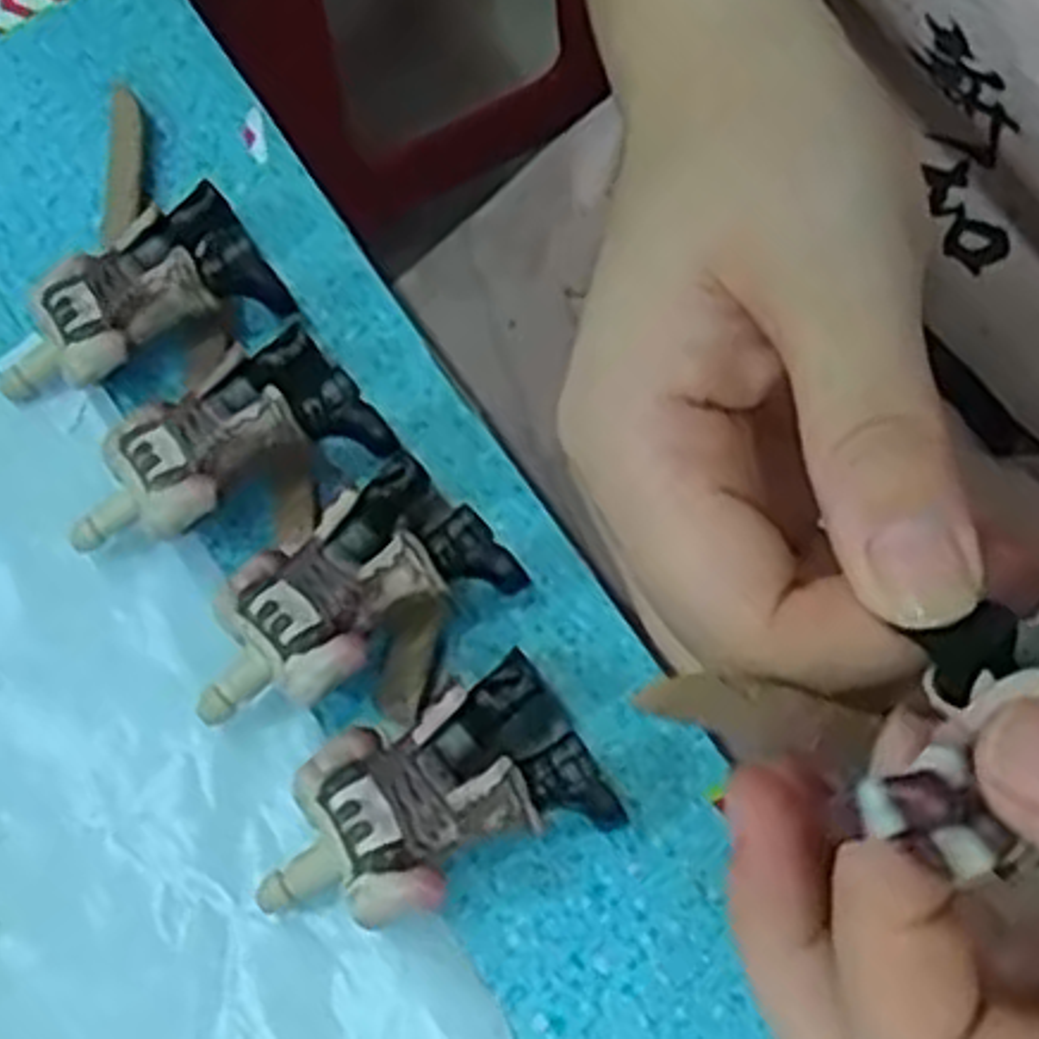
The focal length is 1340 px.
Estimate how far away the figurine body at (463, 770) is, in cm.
23.4
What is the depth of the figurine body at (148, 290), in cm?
28.2
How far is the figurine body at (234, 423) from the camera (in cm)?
26.5
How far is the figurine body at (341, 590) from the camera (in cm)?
25.0
